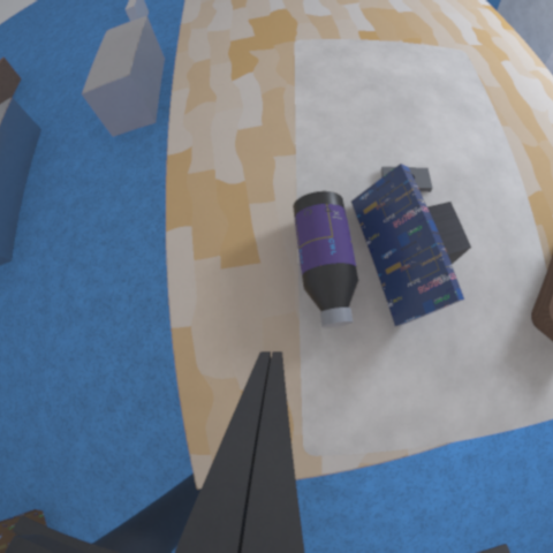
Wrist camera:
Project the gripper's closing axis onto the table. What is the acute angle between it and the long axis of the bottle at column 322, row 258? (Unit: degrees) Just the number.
84
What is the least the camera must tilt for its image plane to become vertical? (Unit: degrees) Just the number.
72
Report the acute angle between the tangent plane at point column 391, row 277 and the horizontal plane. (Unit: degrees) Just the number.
50
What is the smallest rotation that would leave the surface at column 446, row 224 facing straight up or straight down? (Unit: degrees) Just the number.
0
